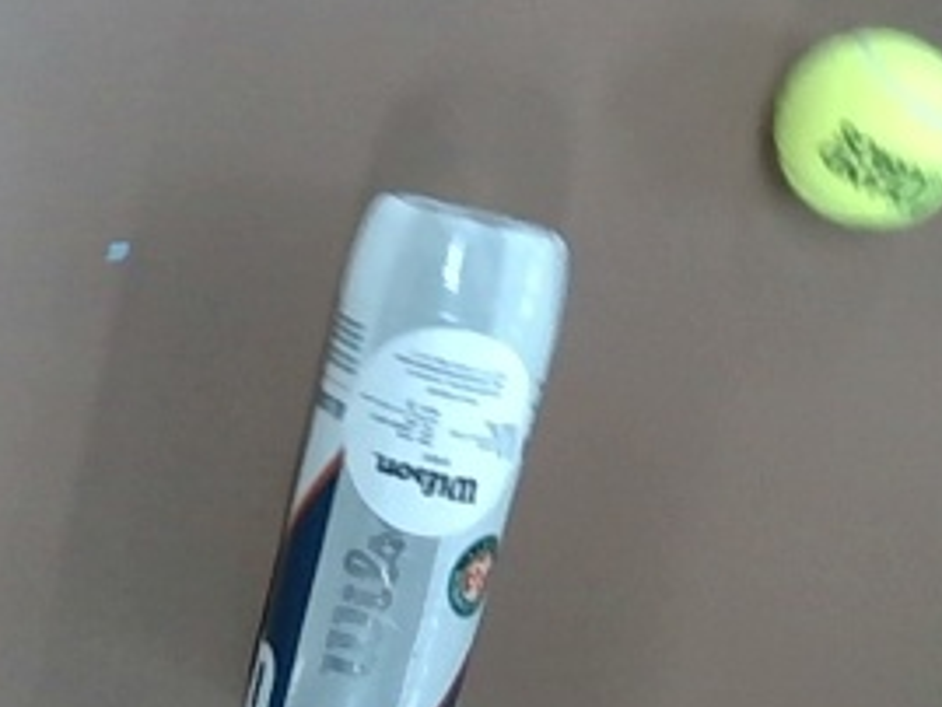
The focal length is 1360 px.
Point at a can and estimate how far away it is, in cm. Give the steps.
Pixel: (446, 313)
Edge pixels: (293, 491), (500, 543)
Size in the image = √((500 - 293)² + (543 - 491)²) = 213 px
Real size ≈ 7.3 cm
Distance from the camera = focal length × real size / size in the image = 1360 × 7.3 / 213 = 46.6 cm
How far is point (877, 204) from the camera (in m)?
0.476
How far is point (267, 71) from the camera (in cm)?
47.3
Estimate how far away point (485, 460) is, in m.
0.450
